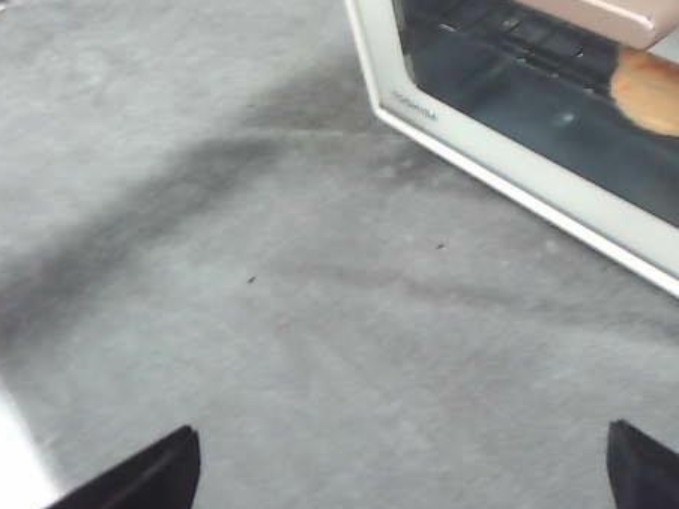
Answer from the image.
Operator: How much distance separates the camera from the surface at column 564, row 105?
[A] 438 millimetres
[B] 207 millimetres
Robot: A
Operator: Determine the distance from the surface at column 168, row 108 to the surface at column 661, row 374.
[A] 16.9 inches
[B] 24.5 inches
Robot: A
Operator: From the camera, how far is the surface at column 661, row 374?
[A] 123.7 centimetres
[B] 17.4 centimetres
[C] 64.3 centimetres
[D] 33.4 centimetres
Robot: D
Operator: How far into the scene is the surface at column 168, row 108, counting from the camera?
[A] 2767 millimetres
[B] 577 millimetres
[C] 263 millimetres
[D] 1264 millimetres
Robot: B
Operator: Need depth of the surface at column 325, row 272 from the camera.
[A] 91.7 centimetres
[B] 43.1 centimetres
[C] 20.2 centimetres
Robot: B
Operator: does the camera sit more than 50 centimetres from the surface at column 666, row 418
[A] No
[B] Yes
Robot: A
